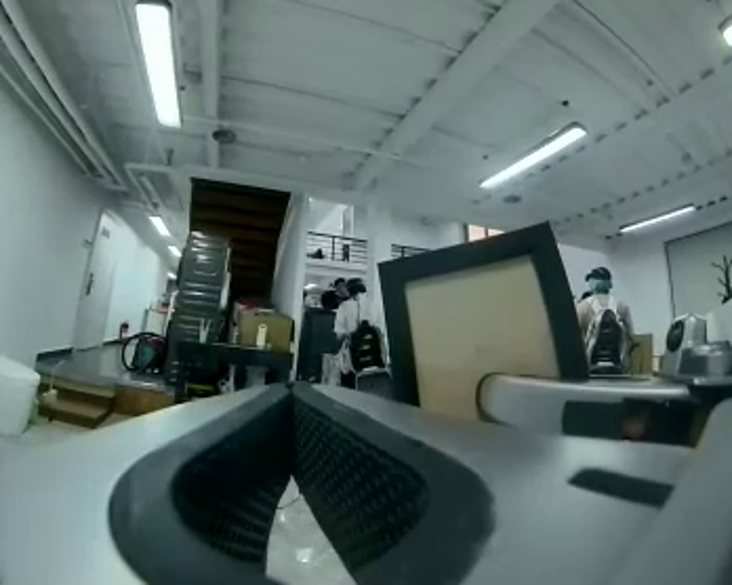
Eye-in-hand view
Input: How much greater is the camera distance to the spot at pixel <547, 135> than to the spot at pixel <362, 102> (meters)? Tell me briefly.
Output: 0.43 m behind.
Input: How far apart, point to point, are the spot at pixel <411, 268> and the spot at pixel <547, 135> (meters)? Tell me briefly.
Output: That's roughly 3.35 m.
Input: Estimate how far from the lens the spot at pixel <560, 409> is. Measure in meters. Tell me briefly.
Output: The camera is 0.14 m from the spot at pixel <560, 409>.
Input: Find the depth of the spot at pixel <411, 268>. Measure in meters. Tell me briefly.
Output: The spot at pixel <411, 268> sits about 0.21 m away.
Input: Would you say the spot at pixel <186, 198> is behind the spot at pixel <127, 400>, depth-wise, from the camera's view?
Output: yes
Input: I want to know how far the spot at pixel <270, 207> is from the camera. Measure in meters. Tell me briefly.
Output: The spot at pixel <270, 207> sits about 3.83 m away.
